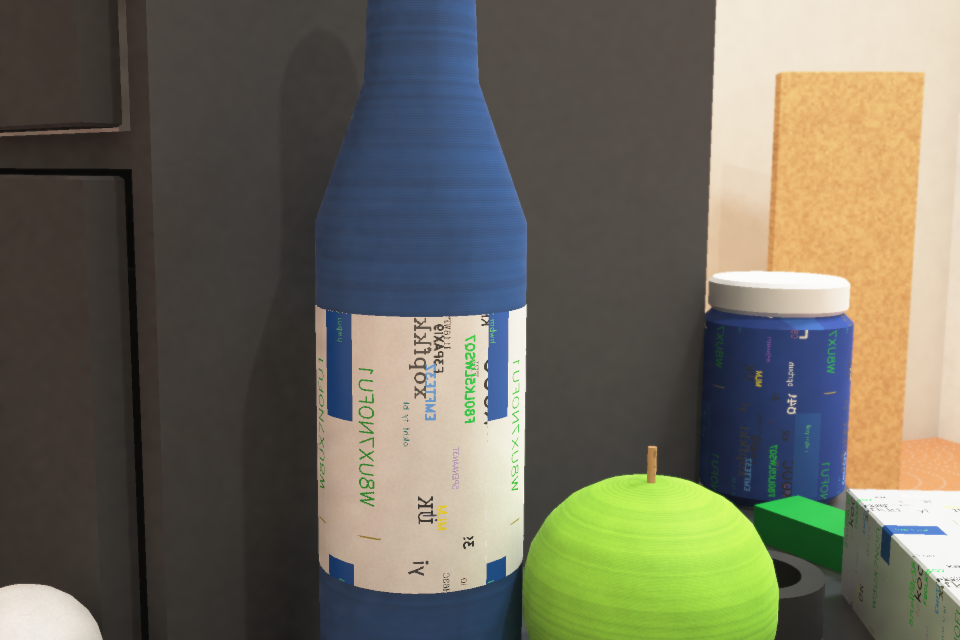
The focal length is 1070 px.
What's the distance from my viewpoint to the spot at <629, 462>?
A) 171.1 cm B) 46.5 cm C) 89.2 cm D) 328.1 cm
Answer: B) 46.5 cm
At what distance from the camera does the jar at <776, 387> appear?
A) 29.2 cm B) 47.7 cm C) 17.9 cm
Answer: B) 47.7 cm
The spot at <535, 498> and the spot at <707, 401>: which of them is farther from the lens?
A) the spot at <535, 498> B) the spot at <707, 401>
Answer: B) the spot at <707, 401>
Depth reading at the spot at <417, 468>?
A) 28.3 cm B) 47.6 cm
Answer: A) 28.3 cm
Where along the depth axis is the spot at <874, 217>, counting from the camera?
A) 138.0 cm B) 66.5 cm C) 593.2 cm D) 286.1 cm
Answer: D) 286.1 cm
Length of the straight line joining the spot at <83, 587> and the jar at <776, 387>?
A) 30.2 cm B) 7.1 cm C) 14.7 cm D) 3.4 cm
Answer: A) 30.2 cm
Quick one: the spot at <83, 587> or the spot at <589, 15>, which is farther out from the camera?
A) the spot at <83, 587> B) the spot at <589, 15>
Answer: B) the spot at <589, 15>
